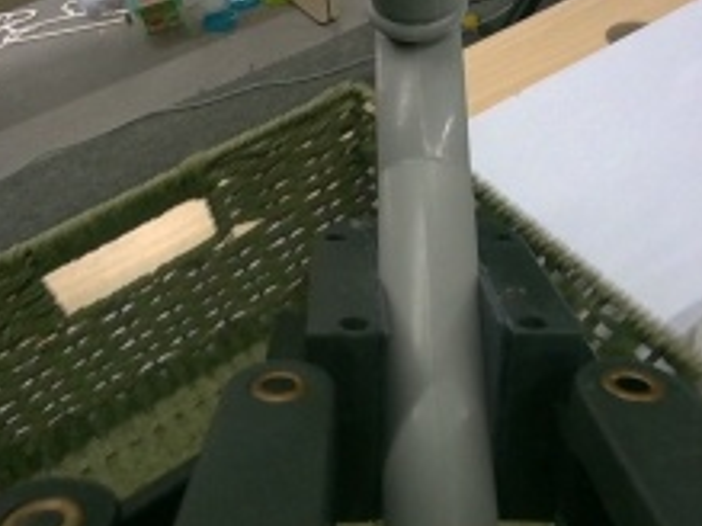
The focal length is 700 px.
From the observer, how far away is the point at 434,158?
0.102 metres

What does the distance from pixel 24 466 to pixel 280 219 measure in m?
0.174

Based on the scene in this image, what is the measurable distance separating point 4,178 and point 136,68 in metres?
0.452

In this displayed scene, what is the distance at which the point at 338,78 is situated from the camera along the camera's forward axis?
65.39 inches

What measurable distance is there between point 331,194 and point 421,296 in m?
0.282

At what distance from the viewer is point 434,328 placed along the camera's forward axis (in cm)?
9.0

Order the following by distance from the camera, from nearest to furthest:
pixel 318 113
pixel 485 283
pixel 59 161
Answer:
pixel 485 283 < pixel 318 113 < pixel 59 161

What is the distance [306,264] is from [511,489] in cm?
30.7

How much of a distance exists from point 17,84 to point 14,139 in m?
0.239

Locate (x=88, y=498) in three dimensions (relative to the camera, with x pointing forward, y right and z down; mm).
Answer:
(61, -23, 20)

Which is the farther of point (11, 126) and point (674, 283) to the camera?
point (11, 126)

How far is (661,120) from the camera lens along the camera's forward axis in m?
0.475

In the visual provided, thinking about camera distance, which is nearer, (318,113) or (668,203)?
(318,113)

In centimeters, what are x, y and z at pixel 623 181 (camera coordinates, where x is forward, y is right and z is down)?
(44.1, 17.4, -5.3)

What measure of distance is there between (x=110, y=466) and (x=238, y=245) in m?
0.123

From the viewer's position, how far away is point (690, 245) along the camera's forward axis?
40.1 cm

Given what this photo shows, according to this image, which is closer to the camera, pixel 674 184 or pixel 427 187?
pixel 427 187

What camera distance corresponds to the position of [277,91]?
5.429ft

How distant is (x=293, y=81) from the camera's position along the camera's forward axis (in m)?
1.667

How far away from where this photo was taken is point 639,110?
0.484 m

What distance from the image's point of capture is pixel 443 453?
8.2 cm

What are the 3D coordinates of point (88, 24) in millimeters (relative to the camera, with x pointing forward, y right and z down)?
(1971, -757, -689)

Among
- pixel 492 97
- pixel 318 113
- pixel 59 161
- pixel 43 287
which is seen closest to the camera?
pixel 43 287
